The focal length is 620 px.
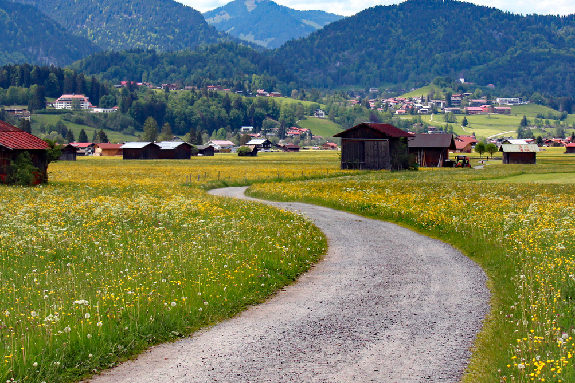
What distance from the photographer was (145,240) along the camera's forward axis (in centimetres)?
1936

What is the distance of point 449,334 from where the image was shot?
10.7 metres

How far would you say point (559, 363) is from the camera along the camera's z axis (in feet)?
25.6

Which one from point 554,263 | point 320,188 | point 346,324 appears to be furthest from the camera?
point 320,188

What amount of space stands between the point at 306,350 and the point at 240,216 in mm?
16996

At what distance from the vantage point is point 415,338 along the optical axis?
10.6m

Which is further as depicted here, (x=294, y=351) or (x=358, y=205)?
(x=358, y=205)

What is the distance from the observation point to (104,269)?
1445 centimetres

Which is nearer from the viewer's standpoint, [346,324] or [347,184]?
[346,324]

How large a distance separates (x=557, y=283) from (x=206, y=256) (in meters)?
8.62

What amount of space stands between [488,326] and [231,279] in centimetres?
578

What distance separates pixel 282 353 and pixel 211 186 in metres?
46.7

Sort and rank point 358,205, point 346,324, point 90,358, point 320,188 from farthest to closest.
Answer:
point 320,188 > point 358,205 > point 346,324 > point 90,358

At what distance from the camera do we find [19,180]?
49.5 meters

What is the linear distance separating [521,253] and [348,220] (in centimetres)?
1338

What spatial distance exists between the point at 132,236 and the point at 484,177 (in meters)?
56.6

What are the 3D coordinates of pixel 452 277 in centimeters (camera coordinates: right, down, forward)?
(427, 224, 1587)

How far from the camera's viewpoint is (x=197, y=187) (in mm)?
52641

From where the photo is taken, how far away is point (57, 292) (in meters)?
12.4

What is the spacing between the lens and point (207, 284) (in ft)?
43.9

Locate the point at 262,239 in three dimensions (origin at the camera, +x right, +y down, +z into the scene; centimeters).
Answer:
(-78, 154, 1960)

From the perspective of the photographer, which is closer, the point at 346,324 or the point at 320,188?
the point at 346,324

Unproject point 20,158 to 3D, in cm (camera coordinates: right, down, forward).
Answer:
(-2165, -264, 5009)
